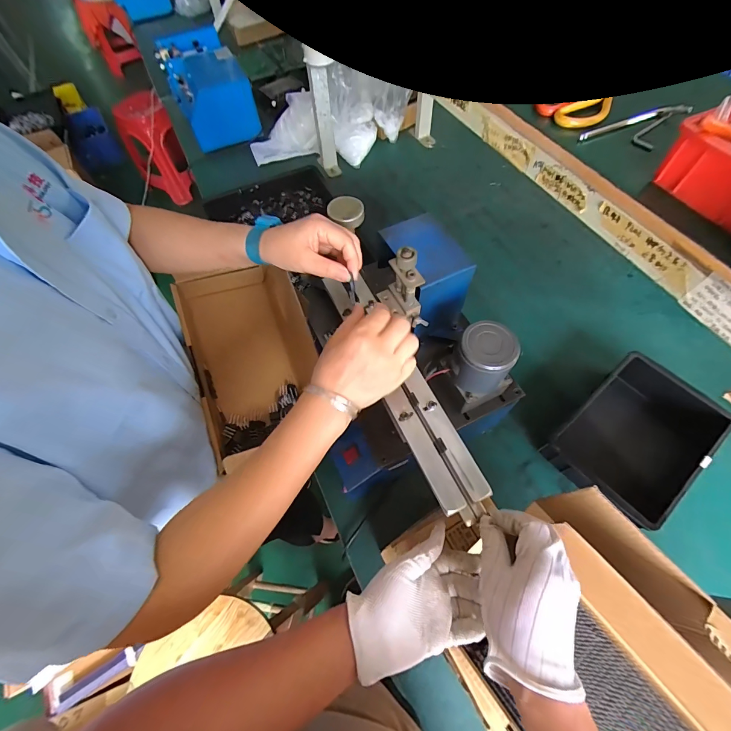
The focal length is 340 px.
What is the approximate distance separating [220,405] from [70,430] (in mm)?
300

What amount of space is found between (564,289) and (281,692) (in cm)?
95.7

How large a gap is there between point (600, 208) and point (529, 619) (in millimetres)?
444

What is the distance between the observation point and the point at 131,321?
1.244 ft

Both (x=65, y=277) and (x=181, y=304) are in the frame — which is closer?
(x=65, y=277)

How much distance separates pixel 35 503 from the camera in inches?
8.83

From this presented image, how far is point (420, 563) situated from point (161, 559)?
231 mm

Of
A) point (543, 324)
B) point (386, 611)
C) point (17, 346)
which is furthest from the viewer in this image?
point (543, 324)

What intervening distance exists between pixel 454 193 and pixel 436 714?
1272mm

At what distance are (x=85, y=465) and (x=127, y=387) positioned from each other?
73 mm

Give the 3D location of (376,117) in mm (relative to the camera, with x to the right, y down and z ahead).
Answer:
(39, -876, 1211)

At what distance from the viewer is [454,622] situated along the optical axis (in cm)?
36.0

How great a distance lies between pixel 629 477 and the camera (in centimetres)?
66.9

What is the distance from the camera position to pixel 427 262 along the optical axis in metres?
0.515

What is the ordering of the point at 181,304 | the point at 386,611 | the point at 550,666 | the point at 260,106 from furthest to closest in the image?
the point at 260,106
the point at 181,304
the point at 386,611
the point at 550,666

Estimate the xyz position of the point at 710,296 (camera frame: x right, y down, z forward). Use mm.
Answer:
(352, -70, 350)

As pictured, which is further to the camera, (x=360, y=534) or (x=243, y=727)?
(x=360, y=534)

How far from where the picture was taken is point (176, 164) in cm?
228.8

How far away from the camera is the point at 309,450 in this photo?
33.1 centimetres

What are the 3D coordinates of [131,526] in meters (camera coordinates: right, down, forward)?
(-0.182, 0.125, 0.266)

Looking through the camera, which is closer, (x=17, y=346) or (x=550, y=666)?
(x=17, y=346)

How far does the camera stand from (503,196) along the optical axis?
113.5cm

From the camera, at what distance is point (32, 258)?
29.2 cm
